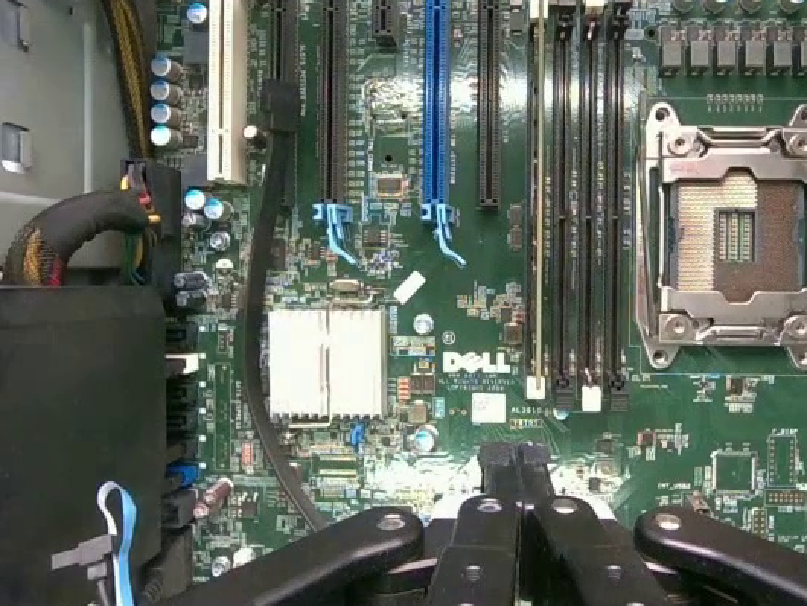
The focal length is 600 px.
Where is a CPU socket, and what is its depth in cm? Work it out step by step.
Location: (734, 198)
Edge pixels: (737, 127), (737, 344)
Size in pixels = 344 - 127 = 217 px
True size ≈ 8.3 cm
Depth = focal length · true size / size in pixels = 600 · 8.3 / 217 = 22.9 cm
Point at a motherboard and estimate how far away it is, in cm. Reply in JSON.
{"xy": [588, 224], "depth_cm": 23.2}
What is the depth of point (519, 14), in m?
0.235
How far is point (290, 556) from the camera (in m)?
0.090
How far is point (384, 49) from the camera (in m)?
0.238
